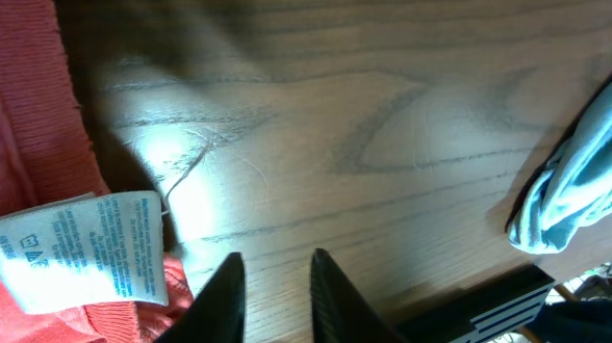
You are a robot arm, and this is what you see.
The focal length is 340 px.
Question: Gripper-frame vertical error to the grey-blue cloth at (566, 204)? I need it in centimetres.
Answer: down by 6.2

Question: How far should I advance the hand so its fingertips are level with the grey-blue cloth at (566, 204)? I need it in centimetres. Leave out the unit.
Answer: 13.5

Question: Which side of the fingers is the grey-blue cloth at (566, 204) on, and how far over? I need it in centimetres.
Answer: right by 21.0

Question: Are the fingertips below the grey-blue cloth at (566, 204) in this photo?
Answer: yes

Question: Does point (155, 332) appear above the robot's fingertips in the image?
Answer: no

